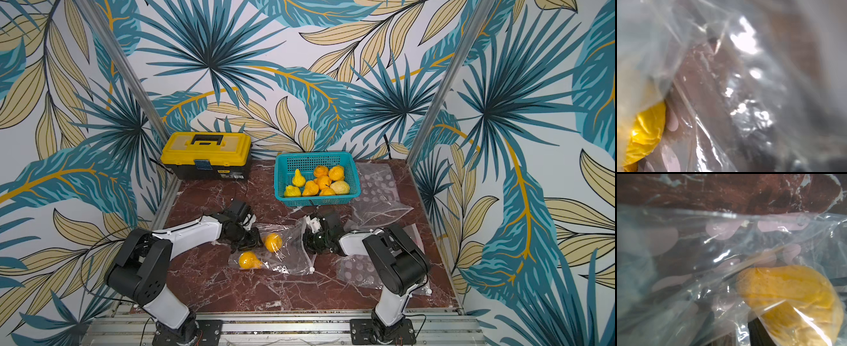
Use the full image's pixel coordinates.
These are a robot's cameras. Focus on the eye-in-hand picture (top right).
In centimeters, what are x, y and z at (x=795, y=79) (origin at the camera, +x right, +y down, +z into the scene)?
(2.1, -0.2, 7.8)

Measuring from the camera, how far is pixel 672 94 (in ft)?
0.443

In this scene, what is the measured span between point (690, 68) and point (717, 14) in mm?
35

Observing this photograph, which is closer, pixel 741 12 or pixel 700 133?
pixel 741 12

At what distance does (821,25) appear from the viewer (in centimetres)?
6.9

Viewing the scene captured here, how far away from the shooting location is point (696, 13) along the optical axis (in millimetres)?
104

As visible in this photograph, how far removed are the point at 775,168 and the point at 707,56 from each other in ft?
0.189

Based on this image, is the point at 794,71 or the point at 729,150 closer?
the point at 794,71

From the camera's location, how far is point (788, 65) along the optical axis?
3.08 inches

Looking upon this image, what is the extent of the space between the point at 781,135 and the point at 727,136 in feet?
0.098

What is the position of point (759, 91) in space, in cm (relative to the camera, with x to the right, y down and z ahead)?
(1.0, 0.2, 8.8)

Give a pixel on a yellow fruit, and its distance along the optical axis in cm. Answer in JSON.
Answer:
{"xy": [646, 133], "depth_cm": 12.3}

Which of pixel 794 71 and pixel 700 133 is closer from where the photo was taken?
pixel 794 71

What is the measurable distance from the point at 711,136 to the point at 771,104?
46mm

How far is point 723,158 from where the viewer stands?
112mm

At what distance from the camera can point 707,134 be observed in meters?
0.117

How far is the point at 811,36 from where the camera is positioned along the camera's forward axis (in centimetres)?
7.2

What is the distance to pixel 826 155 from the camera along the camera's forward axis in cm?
7.6
